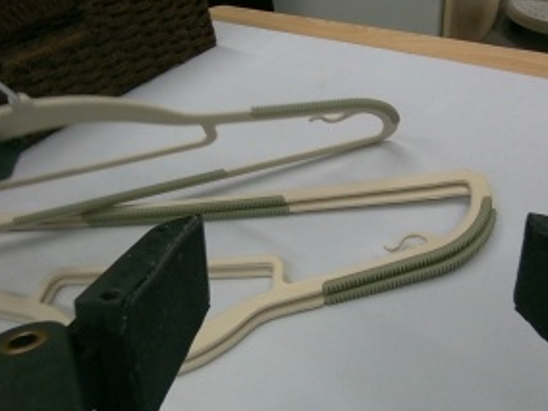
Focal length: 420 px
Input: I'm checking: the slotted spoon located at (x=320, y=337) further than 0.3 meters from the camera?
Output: There isn't a slotted spoon in this view.
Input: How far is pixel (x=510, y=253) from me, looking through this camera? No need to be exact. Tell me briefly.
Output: Roughly 0.23 meters from the viewpoint.
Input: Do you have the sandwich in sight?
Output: No
